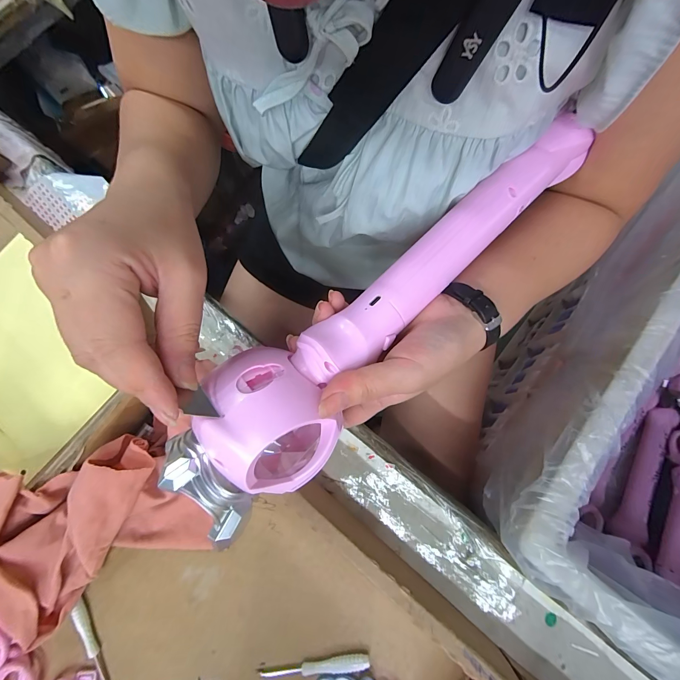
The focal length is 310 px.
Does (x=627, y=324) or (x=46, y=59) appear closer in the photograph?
(x=627, y=324)

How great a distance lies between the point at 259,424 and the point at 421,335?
110mm

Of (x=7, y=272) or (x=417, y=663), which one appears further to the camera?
(x=7, y=272)

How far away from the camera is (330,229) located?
12.66 inches

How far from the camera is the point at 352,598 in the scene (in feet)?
0.830

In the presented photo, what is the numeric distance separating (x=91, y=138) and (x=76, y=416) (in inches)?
27.52

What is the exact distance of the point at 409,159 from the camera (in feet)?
0.714

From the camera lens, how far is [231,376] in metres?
0.171

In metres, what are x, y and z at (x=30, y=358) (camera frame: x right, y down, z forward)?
(-0.309, 0.018, 0.313)

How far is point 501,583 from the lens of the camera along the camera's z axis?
0.826ft

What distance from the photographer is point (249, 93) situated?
21.4cm

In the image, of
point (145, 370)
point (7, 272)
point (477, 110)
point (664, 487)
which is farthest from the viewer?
point (664, 487)

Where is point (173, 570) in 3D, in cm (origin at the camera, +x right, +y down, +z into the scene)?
(-14.0, 19.4, 26.4)

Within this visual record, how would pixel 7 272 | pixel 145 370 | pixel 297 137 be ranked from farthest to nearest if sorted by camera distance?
pixel 7 272, pixel 297 137, pixel 145 370

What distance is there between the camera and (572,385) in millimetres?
308

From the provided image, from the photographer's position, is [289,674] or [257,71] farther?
[289,674]

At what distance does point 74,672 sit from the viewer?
0.250 m

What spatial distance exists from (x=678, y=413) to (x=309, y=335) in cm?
77.8

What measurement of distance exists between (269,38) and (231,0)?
2.4cm

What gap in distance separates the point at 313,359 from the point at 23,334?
335 mm

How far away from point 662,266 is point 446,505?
32.1 cm

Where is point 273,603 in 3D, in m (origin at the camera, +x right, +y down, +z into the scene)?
(-0.055, 0.216, 0.256)

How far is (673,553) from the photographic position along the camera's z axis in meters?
0.502
